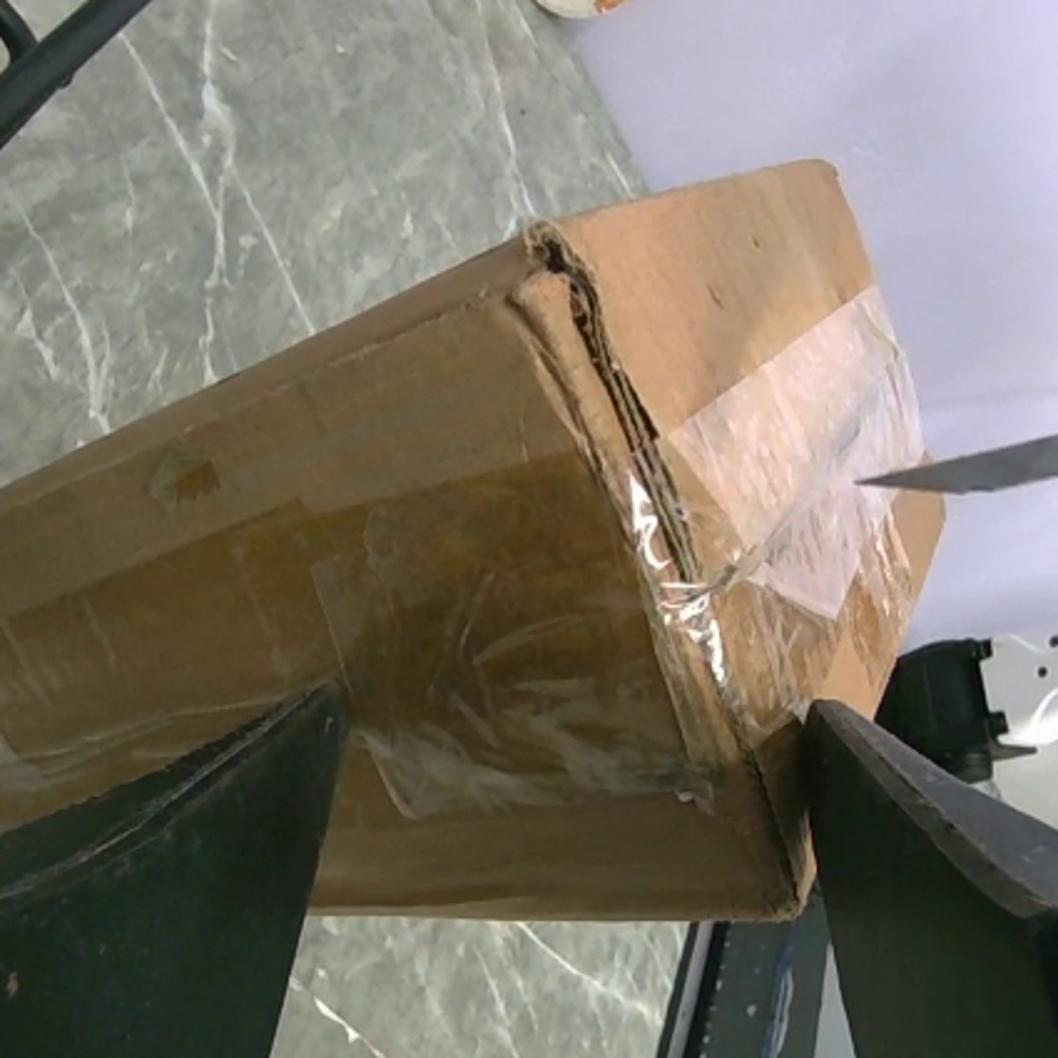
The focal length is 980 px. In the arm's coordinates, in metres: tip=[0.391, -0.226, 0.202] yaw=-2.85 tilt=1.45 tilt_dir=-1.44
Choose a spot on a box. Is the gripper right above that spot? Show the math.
Box: at (538, 506)
Going straight down, the gripper lands at: (565, 716)
Offset right in the picture ≈ -0.031 m
Offset up in the picture ≈ 0.015 m
Picture right, in the arm's axes = (cos(yaw), sin(yaw)) = (cos(-2.85), sin(-2.85)) = (-0.958, -0.287)
Picture up, in the arm's axes = (-sin(yaw), cos(yaw)) = (0.287, -0.958)
Move = offset right × picture right + offset up × picture up = -0.031 × (-0.958, -0.287) + 0.015 × (0.287, -0.958) = (0.034, -0.005) m
New position = tip + move = (0.391, -0.226) + (0.034, -0.005) = (0.425, -0.231) m
Length of the move = √(0.034² + (-0.005)²) = 0.034 m
Lined up (within 0.02 m)? 0.034 ≥ 0.02, so no
